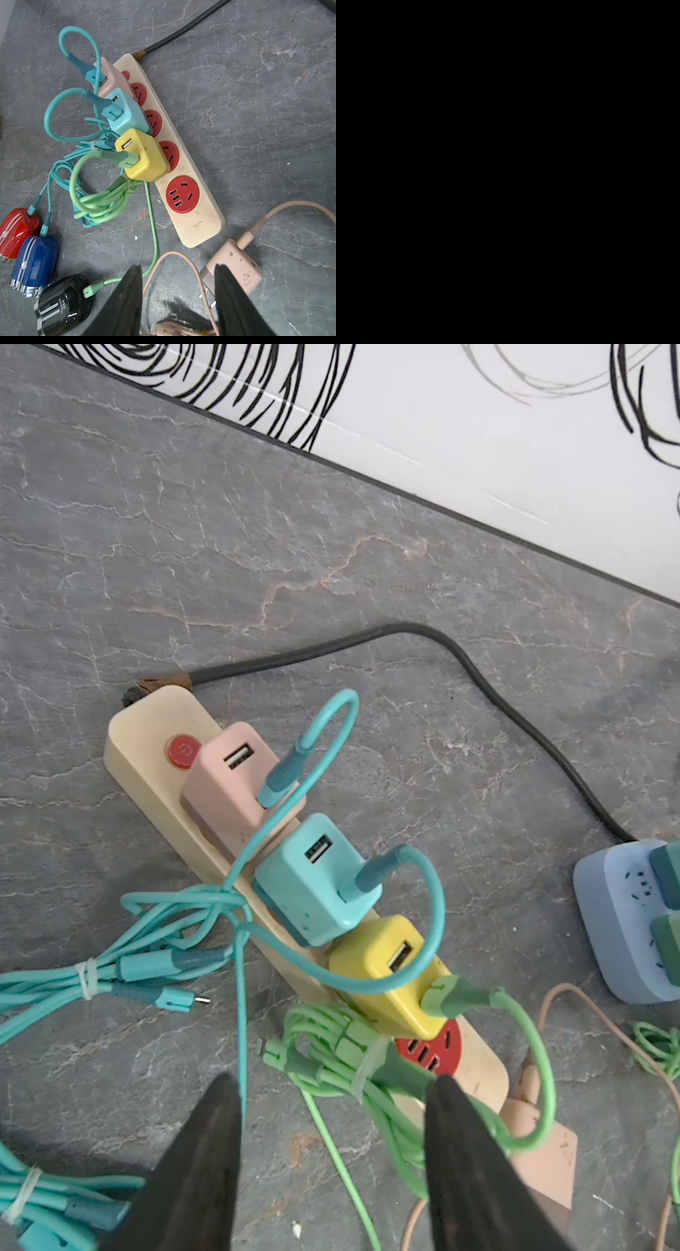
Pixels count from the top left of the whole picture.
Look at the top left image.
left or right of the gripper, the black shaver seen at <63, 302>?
left
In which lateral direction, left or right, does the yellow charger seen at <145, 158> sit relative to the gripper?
left
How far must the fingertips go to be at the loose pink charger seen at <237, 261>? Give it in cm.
9.7 cm
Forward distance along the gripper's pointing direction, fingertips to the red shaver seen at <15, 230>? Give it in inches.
5.7 in
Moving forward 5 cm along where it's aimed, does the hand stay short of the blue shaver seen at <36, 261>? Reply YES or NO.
YES
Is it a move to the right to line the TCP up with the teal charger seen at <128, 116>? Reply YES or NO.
NO
